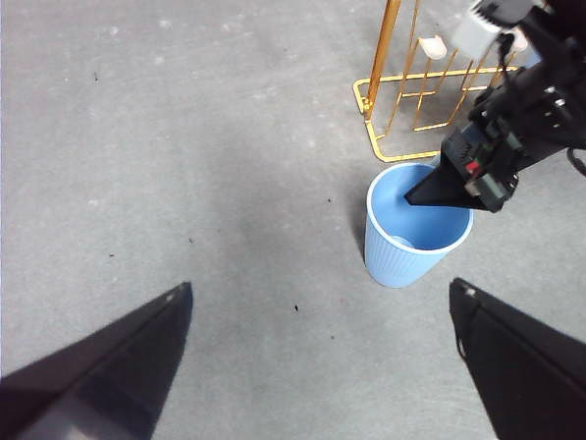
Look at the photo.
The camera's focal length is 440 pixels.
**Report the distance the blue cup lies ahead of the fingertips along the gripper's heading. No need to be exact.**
28 centimeters.

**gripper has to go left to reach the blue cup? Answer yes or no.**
No.

